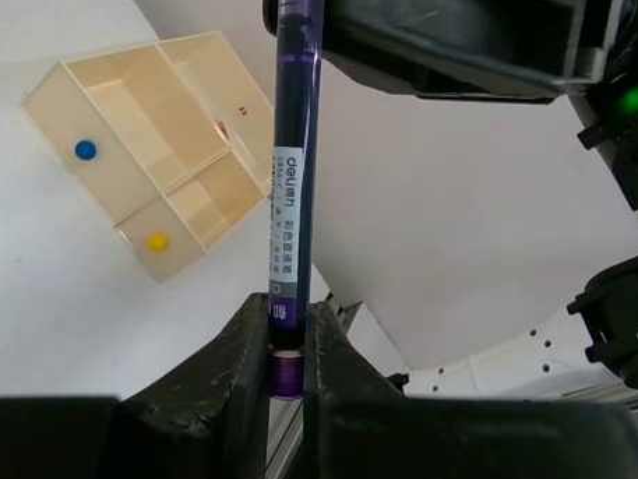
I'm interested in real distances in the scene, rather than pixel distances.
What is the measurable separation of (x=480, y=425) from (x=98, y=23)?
772 millimetres

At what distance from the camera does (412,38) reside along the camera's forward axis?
122 mm

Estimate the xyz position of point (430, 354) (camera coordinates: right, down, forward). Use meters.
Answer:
(0.184, 0.189, 0.905)

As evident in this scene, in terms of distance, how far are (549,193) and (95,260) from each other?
23.00 inches

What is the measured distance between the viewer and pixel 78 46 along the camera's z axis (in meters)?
0.639

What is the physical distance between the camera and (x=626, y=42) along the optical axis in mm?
230

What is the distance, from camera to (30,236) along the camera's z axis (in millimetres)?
472

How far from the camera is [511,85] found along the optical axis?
0.484ft

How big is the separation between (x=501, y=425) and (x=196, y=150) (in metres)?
0.678

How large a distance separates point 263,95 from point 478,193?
1.116 ft

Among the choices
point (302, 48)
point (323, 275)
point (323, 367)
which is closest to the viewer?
point (323, 367)

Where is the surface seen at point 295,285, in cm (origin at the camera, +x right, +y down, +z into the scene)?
(-0.5, 1.0, 12.2)

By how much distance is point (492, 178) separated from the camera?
770 millimetres

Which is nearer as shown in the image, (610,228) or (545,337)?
(545,337)

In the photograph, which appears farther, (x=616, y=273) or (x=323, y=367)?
(x=616, y=273)

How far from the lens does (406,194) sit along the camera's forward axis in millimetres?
817

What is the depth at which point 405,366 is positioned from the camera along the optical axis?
919mm

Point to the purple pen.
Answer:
(291, 159)
